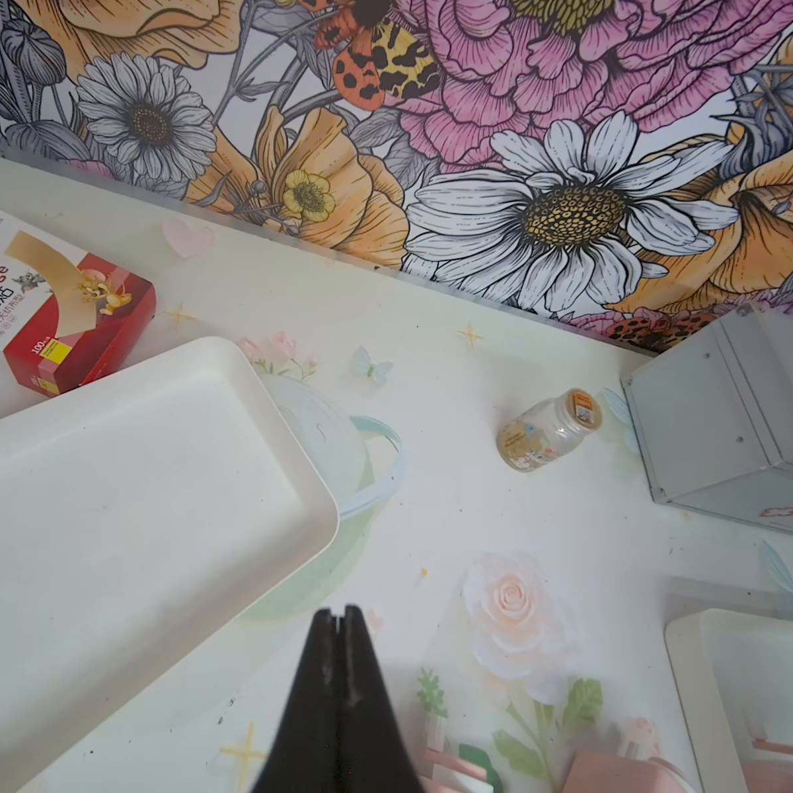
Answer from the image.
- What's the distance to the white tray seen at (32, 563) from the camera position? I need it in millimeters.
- About 295 mm.
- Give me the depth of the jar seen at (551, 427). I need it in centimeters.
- About 41.4 cm.
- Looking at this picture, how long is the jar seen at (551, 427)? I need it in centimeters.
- About 10.2 cm.
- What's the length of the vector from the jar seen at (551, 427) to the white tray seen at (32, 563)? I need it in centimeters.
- About 42.3 cm.
